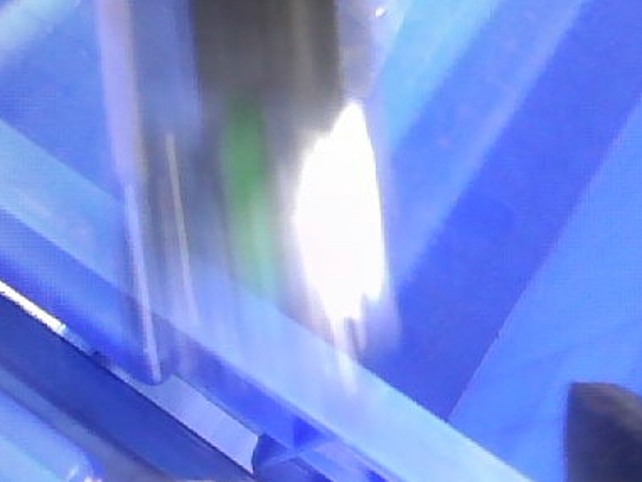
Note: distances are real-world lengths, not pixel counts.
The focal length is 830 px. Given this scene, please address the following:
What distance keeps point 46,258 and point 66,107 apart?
0.606 feet

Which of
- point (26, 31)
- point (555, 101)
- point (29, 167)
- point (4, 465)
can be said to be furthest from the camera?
point (555, 101)

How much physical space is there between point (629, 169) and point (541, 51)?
0.289 ft

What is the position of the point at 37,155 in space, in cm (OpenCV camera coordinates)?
(-6.0, -1.8, 17.2)

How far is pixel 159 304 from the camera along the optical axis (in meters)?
0.17

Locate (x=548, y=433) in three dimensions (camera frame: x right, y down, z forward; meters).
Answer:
(0.064, 0.055, 0.241)

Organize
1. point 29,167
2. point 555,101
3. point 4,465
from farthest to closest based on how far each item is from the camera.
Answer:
1. point 555,101
2. point 29,167
3. point 4,465

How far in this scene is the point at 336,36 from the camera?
13.8 cm

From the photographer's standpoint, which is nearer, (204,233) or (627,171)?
(204,233)

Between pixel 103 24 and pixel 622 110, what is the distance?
24.7cm

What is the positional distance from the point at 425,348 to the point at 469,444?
180 mm

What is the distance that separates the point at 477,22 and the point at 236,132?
26.6 cm

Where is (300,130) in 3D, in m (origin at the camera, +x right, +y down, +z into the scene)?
(-0.004, -0.024, 0.183)

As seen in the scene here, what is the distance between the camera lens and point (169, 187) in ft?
0.58

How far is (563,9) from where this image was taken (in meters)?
0.43

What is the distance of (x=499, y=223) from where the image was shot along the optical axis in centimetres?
37.8

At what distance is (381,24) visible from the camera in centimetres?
40.9

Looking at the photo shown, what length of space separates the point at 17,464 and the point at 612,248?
22.4 centimetres

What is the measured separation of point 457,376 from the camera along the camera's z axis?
0.35m

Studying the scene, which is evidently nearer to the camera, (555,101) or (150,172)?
(150,172)

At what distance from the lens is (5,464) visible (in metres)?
0.15

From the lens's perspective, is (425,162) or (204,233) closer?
(204,233)

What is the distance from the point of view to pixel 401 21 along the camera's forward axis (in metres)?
0.41
